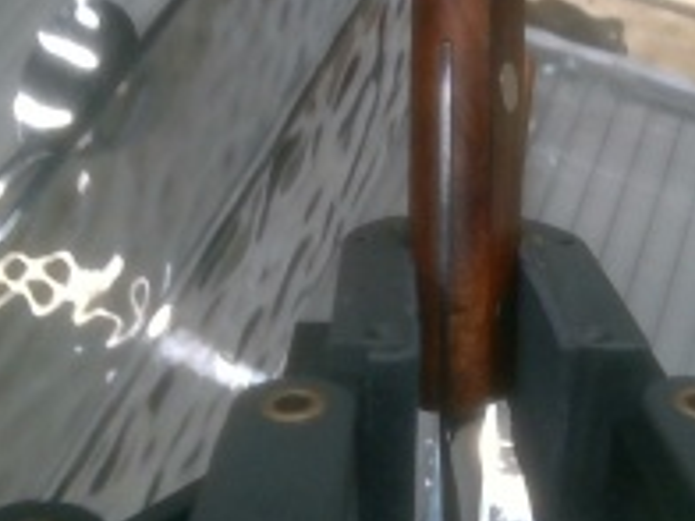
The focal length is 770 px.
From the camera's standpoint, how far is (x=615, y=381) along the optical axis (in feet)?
0.242

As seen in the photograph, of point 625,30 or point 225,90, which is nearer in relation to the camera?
point 225,90

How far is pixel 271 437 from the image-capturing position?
0.066m

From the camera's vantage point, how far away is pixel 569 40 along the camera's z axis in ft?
0.818

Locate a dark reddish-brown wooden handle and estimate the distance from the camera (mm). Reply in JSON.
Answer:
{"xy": [462, 72], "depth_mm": 88}

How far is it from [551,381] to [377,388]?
0.018m

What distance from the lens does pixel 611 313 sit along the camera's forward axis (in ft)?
0.261

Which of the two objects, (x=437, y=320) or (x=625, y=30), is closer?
(x=437, y=320)

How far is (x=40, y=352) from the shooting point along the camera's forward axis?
16.9 centimetres

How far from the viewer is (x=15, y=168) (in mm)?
238

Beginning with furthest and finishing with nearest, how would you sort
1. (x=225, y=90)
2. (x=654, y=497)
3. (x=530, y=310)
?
(x=225, y=90)
(x=530, y=310)
(x=654, y=497)

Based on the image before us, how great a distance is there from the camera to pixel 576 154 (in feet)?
0.767

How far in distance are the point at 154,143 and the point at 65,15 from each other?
7.8 cm

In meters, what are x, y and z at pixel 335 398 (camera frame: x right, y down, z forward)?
(-0.001, 0.013, 0.071)

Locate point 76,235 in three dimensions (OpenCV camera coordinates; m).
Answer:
(-0.057, -0.005, 0.165)

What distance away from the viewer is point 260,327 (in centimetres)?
21.4

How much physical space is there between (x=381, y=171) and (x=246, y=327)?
62 millimetres

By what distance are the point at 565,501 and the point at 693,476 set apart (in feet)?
0.062
